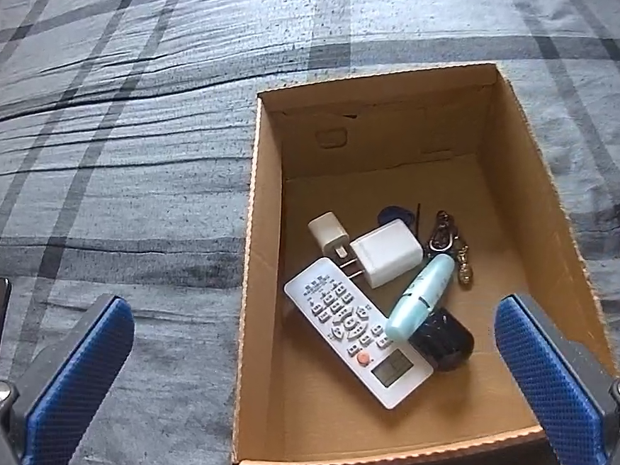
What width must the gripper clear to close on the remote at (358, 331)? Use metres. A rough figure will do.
0.05 metres

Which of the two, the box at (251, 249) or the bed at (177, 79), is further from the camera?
the bed

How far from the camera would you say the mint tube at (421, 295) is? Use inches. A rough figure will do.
12 inches

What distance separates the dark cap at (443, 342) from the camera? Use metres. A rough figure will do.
0.29 metres

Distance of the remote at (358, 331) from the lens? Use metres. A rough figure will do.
0.32 metres

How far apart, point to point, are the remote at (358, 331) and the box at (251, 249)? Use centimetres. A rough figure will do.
11 centimetres

